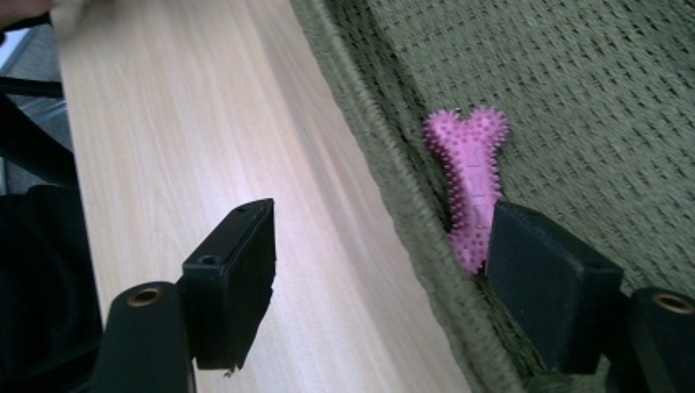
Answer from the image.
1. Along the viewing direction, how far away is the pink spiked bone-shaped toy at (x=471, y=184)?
22.9 centimeters or so.
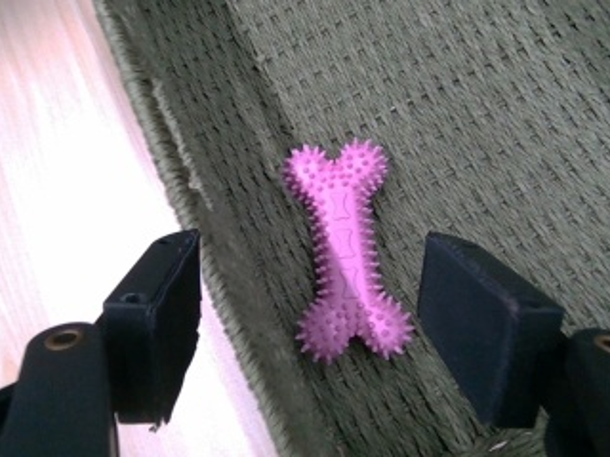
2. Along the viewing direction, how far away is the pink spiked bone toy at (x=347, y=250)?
21.9 centimeters or so.
